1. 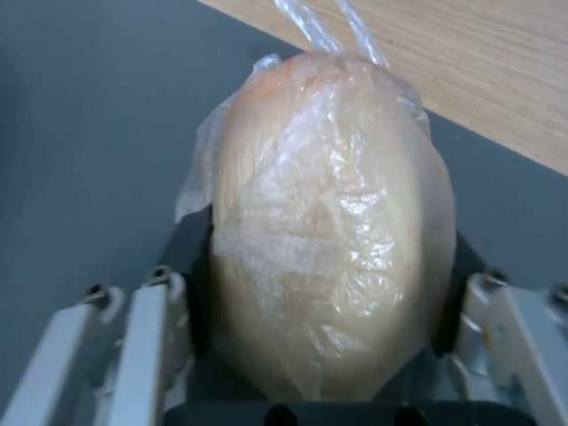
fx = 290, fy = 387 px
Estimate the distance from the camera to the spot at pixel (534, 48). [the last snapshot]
about 22.5 cm
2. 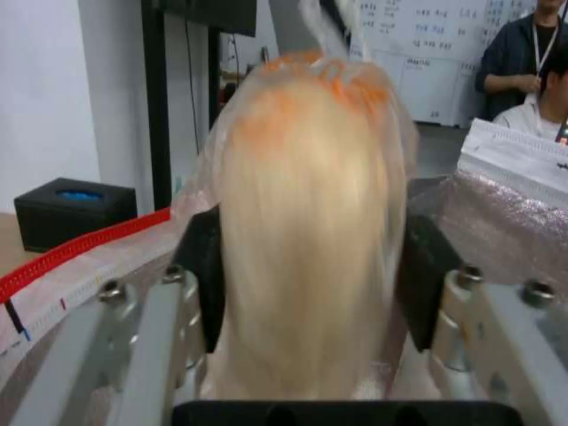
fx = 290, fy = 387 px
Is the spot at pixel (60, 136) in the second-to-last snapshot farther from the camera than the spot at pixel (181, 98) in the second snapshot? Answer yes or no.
no
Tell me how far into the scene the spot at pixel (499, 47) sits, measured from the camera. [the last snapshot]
about 206.3 cm
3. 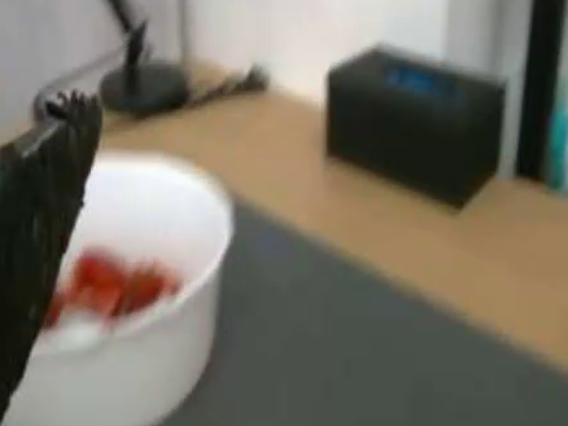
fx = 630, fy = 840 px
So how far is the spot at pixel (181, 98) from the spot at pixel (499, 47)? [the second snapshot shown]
about 225.8 cm
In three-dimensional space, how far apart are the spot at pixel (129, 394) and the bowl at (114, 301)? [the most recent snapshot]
about 12.6 cm
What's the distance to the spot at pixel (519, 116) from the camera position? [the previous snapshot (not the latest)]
about 157.9 cm
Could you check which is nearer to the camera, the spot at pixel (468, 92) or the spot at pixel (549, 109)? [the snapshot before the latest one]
the spot at pixel (549, 109)
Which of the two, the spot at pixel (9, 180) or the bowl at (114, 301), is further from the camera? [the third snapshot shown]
the bowl at (114, 301)
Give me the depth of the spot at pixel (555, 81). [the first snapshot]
about 20.5 cm
